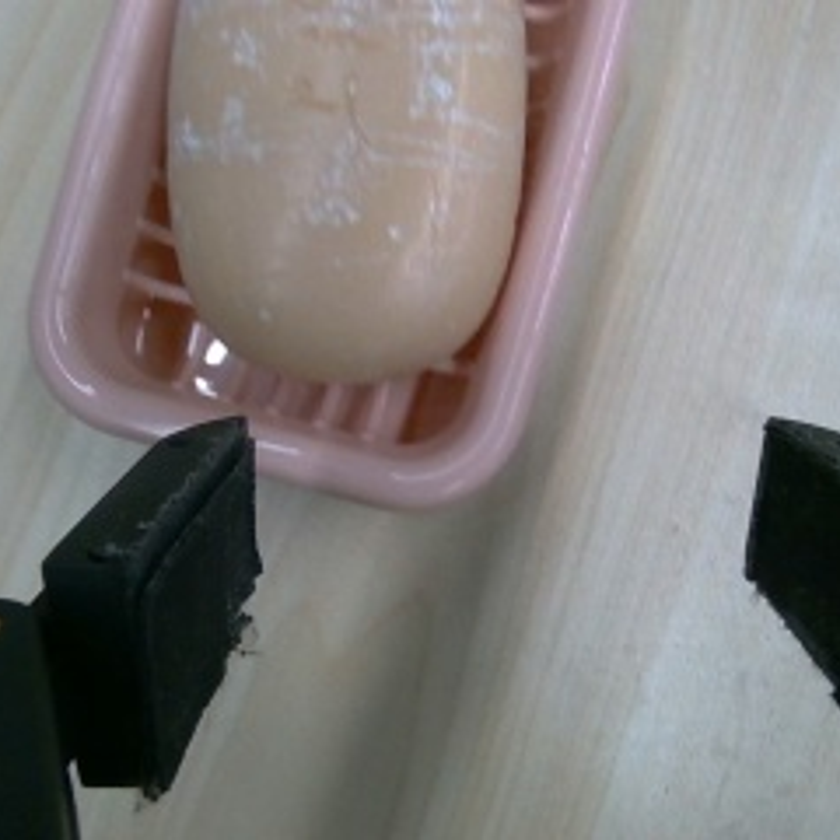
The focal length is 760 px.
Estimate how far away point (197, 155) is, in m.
0.12
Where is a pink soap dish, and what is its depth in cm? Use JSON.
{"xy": [110, 358], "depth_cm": 13.2}
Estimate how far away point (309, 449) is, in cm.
12.3
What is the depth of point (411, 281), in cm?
11.4
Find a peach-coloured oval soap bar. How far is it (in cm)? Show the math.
Pixel: (348, 99)
Opposite edges: (173, 190), (519, 190)
Size in pixels = 519 - 173 = 346 px
Real size ≈ 5.4 cm
Distance from the camera = focal length × real size / size in pixels = 760 × 5.4 / 346 = 11.9 cm
